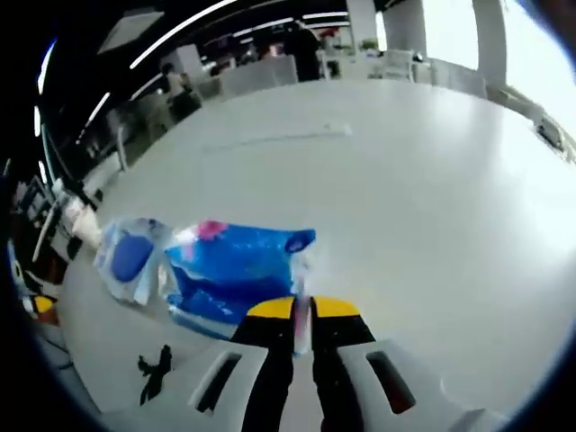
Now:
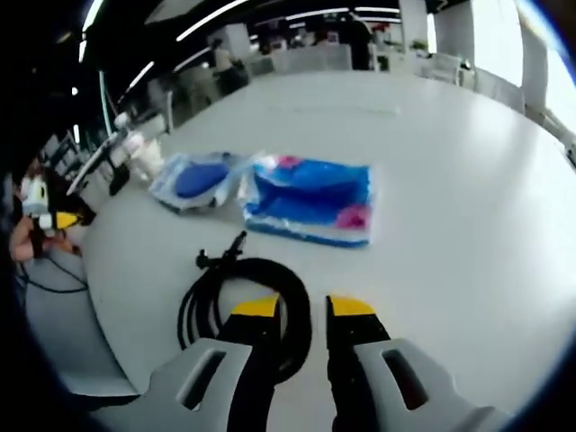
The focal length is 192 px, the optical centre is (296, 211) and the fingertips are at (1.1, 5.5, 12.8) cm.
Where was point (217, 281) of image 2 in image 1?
[158, 384]
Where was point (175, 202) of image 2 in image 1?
[114, 289]
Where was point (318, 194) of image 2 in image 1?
[234, 288]
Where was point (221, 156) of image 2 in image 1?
[148, 224]
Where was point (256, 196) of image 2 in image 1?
[177, 286]
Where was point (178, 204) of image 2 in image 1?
[116, 293]
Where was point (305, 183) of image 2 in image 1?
[220, 274]
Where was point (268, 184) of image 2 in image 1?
[183, 275]
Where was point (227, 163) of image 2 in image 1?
[152, 236]
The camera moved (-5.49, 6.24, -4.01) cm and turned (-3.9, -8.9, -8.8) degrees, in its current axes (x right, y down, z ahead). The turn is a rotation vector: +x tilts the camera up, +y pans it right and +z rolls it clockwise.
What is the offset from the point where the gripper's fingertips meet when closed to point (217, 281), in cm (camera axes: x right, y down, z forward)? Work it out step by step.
Same point in image 1: (158, 384)
Lens distortion: too large to triangulate
Estimated depth ≈ 14.8 cm
Right of the camera ≈ -6.9 cm
Down from the camera ≈ 6.1 cm
From the fingertips = (right, down, depth) - fingertips = (-6.9, 6.1, 14.8) - (1.1, 5.5, 12.8) = (-8.0, 0.6, 2.0) cm
Is that point where the fingertips would close? no
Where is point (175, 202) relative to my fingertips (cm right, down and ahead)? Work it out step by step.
Same point in image 1: (114, 289)
Lens distortion: too large to triangulate
Estimated depth ≈ 23.7 cm
Right of the camera ≈ -17.5 cm
Down from the camera ≈ -1.2 cm
From the fingertips = (right, down, depth) - fingertips = (-17.5, -1.2, 23.7) - (1.1, 5.5, 12.8) = (-18.6, -6.7, 10.9) cm
Is that point where the fingertips would close? no
